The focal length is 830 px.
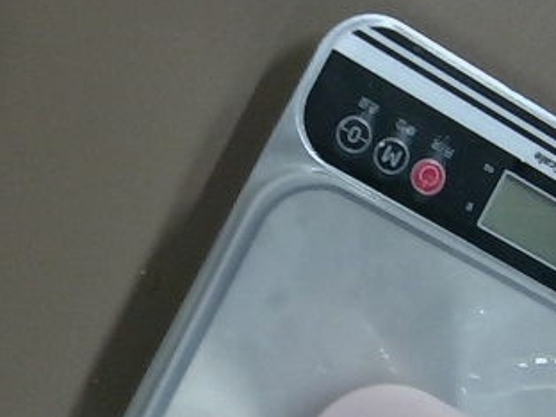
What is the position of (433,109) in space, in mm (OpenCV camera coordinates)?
(51, -32, 271)

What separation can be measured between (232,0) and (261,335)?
0.362ft

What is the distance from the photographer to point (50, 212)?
273 millimetres

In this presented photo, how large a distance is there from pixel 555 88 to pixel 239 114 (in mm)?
115

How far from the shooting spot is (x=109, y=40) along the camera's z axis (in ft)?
0.882

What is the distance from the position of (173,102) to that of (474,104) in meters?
0.100

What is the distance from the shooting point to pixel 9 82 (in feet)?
0.869

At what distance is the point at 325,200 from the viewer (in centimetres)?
25.3

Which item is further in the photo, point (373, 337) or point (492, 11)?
point (492, 11)

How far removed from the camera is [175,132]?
0.909ft

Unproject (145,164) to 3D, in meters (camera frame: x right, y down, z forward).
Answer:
(-0.045, -0.015, 0.277)

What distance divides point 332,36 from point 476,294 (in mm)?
94

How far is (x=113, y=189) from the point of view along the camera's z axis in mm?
276

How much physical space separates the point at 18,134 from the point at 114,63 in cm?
3.9

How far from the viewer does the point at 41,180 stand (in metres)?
0.271

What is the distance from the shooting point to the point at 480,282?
0.873ft

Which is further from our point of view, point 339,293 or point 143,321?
point 143,321

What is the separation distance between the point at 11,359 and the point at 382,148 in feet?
0.466

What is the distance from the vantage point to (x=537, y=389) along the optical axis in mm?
275

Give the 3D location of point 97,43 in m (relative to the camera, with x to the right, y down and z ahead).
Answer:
(-0.059, -0.054, 0.268)
